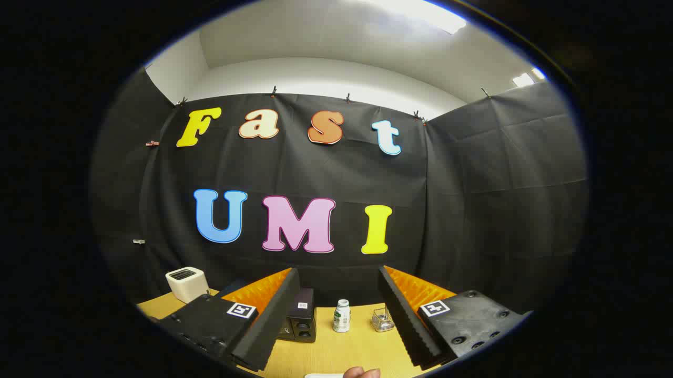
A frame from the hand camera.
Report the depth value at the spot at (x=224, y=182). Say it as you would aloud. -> Seventy-seven centimetres
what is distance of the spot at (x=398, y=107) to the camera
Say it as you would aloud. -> One hundred twenty-one centimetres
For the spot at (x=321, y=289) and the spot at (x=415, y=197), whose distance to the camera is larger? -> The spot at (x=415, y=197)
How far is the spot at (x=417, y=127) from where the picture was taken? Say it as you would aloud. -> One hundred fifteen centimetres
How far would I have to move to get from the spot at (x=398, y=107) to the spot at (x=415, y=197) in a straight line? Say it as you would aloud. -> Eighty-nine centimetres
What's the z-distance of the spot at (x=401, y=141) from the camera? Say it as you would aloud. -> One hundred eight centimetres
